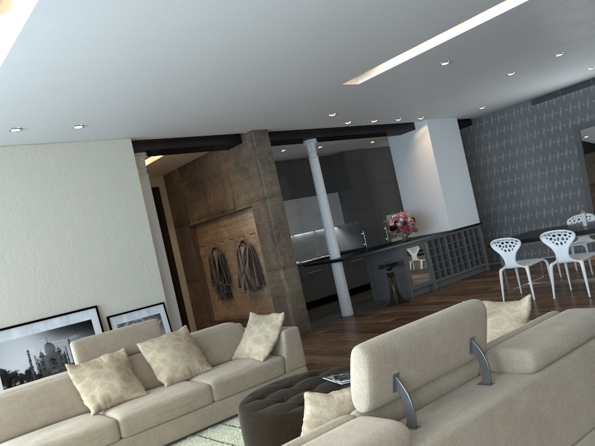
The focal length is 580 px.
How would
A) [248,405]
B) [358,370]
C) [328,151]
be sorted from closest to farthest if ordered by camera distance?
[358,370] < [248,405] < [328,151]

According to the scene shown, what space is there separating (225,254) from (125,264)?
2.78 meters

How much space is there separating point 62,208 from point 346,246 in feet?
23.9

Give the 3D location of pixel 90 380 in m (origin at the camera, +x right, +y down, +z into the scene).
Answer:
(-1.65, 1.25, 4.63)

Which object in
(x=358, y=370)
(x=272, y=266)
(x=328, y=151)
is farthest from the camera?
(x=328, y=151)

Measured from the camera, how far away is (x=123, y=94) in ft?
17.4

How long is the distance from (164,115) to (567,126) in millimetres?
7522

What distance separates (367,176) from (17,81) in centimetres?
896

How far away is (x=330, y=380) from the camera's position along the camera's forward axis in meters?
3.98

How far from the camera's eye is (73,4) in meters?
3.44

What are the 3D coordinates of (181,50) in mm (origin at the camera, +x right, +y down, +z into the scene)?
(-896, -1334, 4532)

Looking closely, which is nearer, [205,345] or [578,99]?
[205,345]

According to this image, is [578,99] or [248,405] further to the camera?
[578,99]

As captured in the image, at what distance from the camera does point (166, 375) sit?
4958mm

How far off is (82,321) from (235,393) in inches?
92.3

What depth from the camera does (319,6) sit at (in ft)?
13.9

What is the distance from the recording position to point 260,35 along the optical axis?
15.0 feet

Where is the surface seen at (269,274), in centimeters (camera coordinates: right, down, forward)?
(-40, 74, 836)

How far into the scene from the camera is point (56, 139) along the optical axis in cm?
638

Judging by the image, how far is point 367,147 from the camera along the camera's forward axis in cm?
1259

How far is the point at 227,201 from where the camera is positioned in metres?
8.93

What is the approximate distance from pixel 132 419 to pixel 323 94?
14.1 ft

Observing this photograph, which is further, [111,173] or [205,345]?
[111,173]
